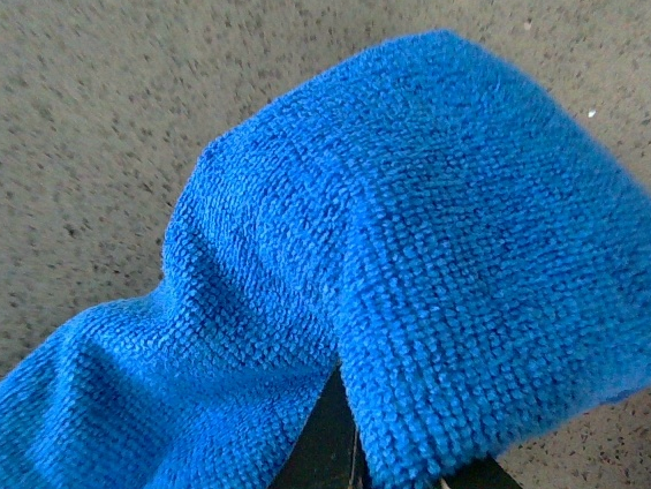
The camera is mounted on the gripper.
Work out how far the towel located at (414, 270) is from the camera's viewpoint.
7.1 cm

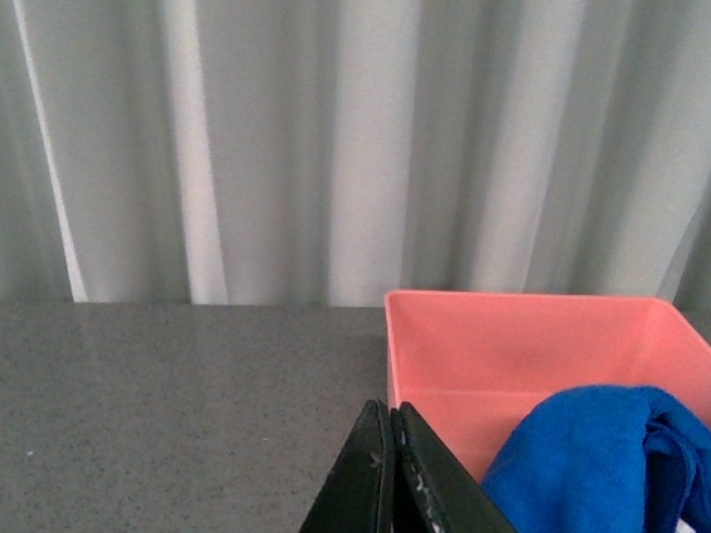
Work out how far the bright blue fuzzy microfibre towel located at (611, 496) is from the camera's viewpoint.
34.1 cm

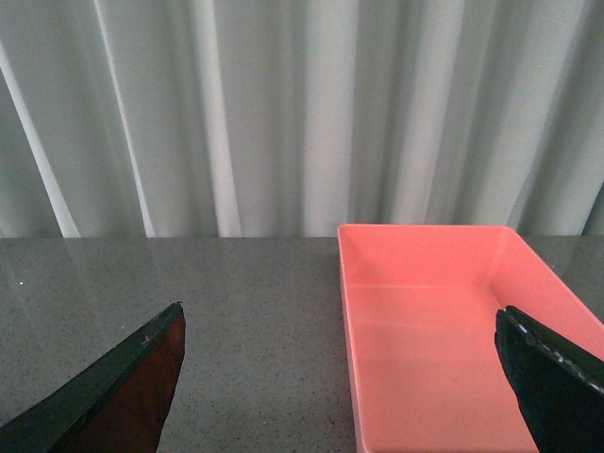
Work out how far the bin located at (434, 330) is from the camera's viewpoint.
49.8 cm

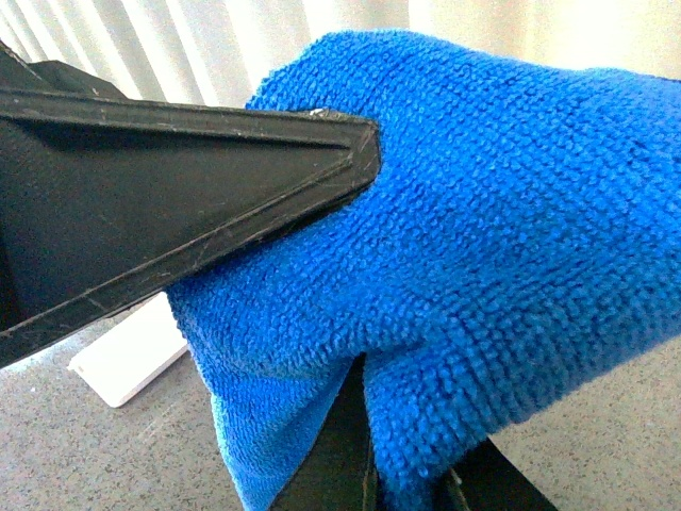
Work out how far the towel located at (479, 212) is from the camera's viewpoint.
6.5 cm

